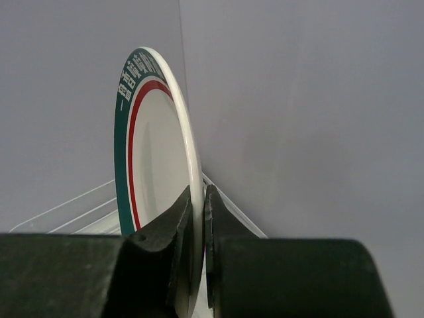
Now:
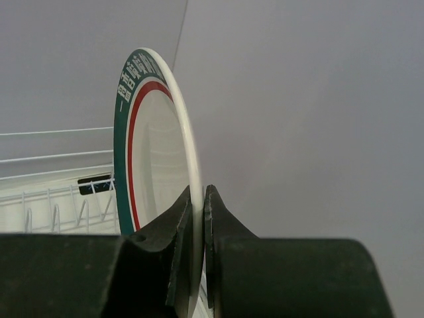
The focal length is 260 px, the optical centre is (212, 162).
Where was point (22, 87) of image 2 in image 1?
[94, 152]
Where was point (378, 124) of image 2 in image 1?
[340, 105]
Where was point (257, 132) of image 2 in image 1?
[267, 128]
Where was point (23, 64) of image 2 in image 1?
[91, 137]
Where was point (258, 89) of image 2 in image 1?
[257, 99]
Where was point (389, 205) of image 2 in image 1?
[365, 152]
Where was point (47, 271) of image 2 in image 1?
on the gripper
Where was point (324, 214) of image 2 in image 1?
[330, 170]
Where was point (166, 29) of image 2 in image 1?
[174, 72]
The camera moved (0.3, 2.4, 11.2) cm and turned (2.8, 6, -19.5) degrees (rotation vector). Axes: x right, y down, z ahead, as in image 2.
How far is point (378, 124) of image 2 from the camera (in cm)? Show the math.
In image 1: (340, 105)
Lens distortion: small
Corrected for the turn = (340, 105) rotated by (-2.8, -6, 19.5) degrees = (316, 159)
Disparity in x = 316 - 378 = -62 px
Pixels from centre = 316 - 212 = 104 px
Depth = (focal length * move right - pixels from centre * move ahead) / disparity = (260 * 0.3 - 104 * 11.2) / (-62) = (78 - 1164.8) / (-62) = -1086.8 / (-62) = 17.5 cm
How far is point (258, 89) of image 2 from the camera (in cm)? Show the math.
In image 1: (257, 99)
Lens distortion: small
Corrected for the turn = (257, 99) rotated by (-2.8, -6, 19.5) degrees = (245, 127)
Disparity in y = 127 - 89 = 38 px
Pixels from centre = 127 - 162 = -35 px
Depth = (focal length * move down - pixels from centre * move ahead) / disparity = (260 * 2.4 - (-35) * 11.2) / 38 = (624 - (-392)) / 38 = 1016 / 38 = 26.7 cm
